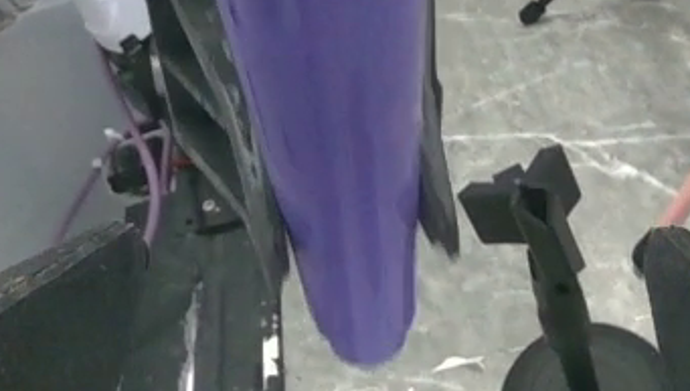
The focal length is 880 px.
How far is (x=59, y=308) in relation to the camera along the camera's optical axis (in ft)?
0.40

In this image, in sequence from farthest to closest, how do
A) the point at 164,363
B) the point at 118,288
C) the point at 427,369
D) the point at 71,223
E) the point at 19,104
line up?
the point at 19,104, the point at 71,223, the point at 164,363, the point at 427,369, the point at 118,288

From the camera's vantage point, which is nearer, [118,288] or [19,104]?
[118,288]

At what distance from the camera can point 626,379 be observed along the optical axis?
20.27 inches

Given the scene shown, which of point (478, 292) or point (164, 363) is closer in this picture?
point (478, 292)

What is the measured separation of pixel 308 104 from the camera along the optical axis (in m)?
0.15

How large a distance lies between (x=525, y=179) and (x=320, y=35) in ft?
0.79

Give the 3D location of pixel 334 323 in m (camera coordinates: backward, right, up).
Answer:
(-0.232, -0.002, -0.033)

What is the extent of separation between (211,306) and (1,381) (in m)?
0.56

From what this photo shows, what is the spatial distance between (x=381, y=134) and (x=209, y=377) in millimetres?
496

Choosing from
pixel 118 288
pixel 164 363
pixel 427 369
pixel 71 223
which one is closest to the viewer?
pixel 118 288

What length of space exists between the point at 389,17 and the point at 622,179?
20.32 inches

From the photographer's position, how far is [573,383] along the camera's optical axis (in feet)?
1.56

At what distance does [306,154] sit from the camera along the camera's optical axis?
164 mm

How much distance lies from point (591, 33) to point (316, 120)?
0.59m

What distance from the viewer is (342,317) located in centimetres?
22.6

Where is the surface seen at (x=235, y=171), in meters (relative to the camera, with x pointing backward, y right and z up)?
(-0.223, -0.027, 0.006)

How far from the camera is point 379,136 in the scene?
15.9cm

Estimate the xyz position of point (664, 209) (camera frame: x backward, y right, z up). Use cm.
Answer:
(-58.6, 22.0, -1.0)

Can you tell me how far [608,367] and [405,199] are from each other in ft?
1.24

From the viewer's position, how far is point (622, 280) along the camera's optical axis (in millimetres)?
567

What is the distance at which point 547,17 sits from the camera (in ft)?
2.38
